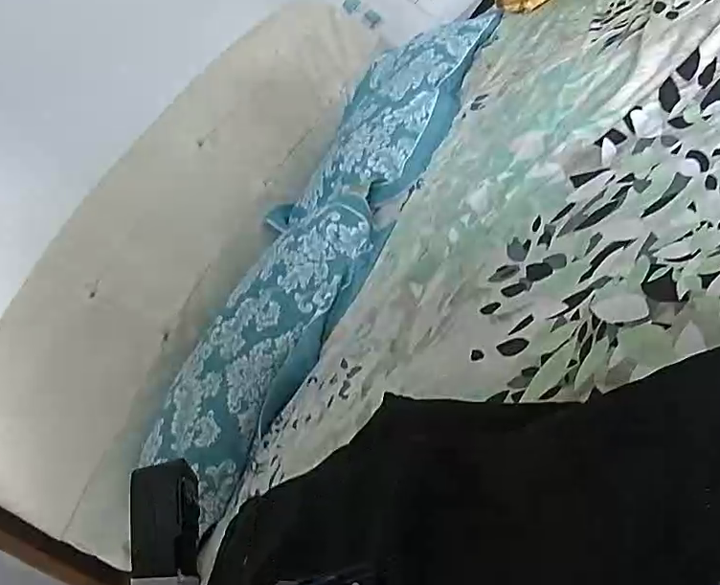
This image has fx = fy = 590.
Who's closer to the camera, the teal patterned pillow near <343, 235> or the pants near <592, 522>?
the pants
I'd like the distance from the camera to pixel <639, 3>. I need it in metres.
about 0.757 metres
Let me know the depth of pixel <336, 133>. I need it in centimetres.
about 155.2 centimetres
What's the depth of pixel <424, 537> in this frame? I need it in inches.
about 12.5 inches
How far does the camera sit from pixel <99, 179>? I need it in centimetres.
about 126.2 centimetres
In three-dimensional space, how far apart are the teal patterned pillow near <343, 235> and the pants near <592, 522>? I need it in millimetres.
about 805 millimetres
